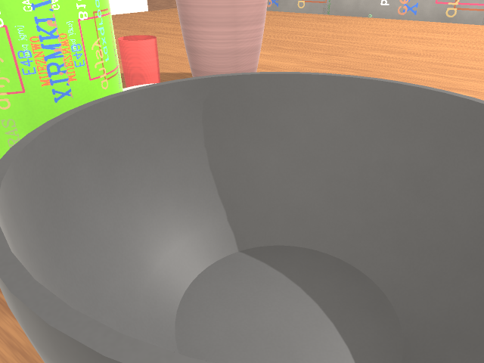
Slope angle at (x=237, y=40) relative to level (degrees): 81
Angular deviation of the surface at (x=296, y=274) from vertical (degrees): 90
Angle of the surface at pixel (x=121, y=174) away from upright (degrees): 13
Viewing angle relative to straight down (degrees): 61
